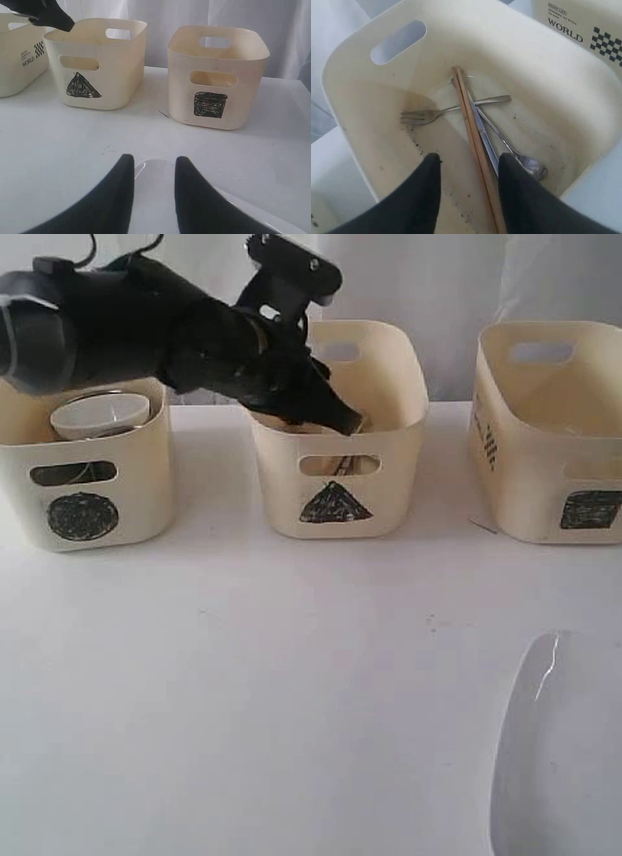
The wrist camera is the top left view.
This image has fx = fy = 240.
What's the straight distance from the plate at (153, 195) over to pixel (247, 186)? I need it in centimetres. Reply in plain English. They're about 13.5 centimetres apart.
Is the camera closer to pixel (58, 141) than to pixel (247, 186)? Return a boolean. false
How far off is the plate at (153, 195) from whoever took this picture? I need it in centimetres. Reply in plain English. It's about 33.2 centimetres away.
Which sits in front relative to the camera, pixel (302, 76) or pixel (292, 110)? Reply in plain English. The nearer one is pixel (292, 110).
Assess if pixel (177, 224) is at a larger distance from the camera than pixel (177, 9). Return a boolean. false
